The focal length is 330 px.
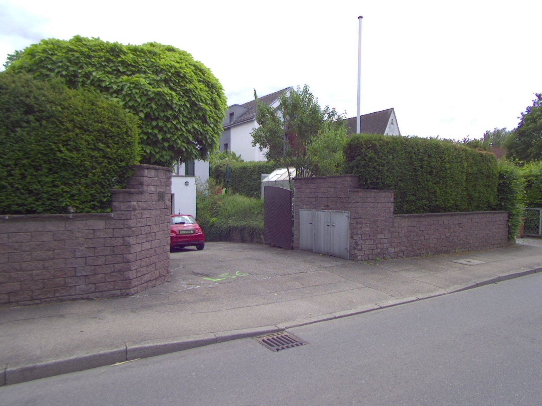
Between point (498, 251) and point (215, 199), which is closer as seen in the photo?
point (498, 251)

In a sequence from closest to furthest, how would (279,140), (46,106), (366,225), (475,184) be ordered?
(46,106) → (366,225) → (475,184) → (279,140)

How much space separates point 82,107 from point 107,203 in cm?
145

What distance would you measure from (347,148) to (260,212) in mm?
6642

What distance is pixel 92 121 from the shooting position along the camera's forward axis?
4.95m

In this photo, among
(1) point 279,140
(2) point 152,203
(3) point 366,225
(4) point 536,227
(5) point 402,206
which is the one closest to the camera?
(2) point 152,203

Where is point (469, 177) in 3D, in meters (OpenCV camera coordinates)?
(6.53, -0.81, 11.39)

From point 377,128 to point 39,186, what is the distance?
25.6 ft

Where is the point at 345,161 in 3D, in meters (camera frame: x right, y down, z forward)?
(2.01, -1.08, 9.23)

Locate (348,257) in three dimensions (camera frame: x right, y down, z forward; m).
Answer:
(1.84, 1.27, 8.13)

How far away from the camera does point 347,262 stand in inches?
302

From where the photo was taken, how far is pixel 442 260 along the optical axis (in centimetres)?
855

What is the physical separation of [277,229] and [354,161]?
3.62m

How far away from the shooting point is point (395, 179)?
30.5ft

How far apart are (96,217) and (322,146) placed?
265 inches

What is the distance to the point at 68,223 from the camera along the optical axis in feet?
15.0

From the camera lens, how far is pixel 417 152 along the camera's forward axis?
32.1 ft

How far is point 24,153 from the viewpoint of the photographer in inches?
175

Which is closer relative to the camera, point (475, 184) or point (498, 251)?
point (498, 251)

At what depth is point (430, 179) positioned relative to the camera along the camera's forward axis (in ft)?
33.2

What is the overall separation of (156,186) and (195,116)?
2.34 metres

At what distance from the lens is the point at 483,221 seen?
11.6 meters

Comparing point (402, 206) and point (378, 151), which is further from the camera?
point (402, 206)
